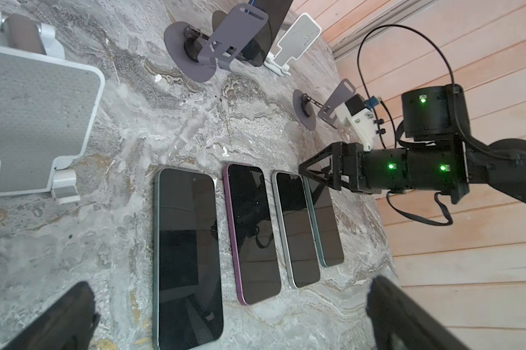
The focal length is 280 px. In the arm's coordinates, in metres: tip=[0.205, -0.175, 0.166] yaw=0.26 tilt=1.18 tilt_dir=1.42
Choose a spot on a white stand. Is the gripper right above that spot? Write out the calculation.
White stand: pixel (25, 111)
Spot straight below the gripper: (69, 309)
Error right in the image ≈ -0.067 m
Error up in the image ≈ 0.090 m
Image right, in the arm's axes = (cos(yaw), sin(yaw)) = (cos(0.26), sin(0.26)) = (0.966, 0.257)
Image up, in the arm's axes = (-sin(yaw), cos(yaw)) = (-0.257, 0.966)
Move = error right * image right + error up * image up = -0.067 * (0.966, 0.257) + 0.090 * (-0.257, 0.966) = (-0.088, 0.070) m
Goal = tip + move = (0.205, -0.175) + (-0.088, 0.070) = (0.117, -0.105) m
Distance to move = sqrt((-0.088)^2 + 0.070^2) = 0.112 m
Lined up (within 0.02 m)? 0.112 >= 0.02, so no
